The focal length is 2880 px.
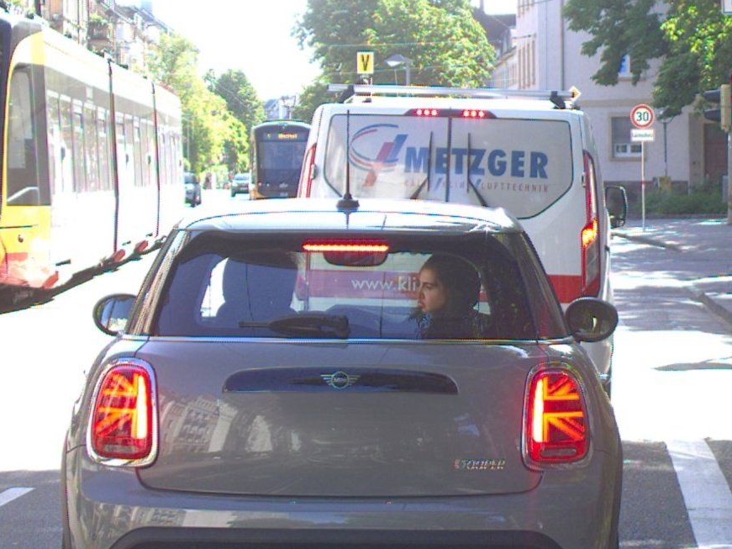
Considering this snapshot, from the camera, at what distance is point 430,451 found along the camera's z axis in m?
8.38

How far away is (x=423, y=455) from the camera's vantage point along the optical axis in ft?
27.3

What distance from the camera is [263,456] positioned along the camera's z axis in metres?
8.37

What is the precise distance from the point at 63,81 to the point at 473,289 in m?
24.3

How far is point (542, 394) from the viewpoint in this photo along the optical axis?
8348mm

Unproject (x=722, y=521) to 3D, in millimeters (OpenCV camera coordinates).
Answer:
(1630, 1123, 13159)

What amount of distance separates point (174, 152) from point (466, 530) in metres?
44.8

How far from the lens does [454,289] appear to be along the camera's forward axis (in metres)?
9.24

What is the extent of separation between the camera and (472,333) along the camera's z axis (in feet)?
27.9

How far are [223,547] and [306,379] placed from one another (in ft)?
1.78

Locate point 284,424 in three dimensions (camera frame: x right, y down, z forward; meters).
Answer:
(-0.24, 0.43, 8.35)

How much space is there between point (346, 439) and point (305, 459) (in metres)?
0.18

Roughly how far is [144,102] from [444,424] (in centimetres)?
3678

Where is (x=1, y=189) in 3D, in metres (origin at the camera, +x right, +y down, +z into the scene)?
(-3.98, -0.92, 31.55)

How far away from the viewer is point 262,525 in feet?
27.1

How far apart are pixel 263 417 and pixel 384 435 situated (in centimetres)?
36

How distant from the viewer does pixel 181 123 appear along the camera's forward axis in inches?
2193

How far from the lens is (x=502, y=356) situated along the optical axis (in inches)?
333
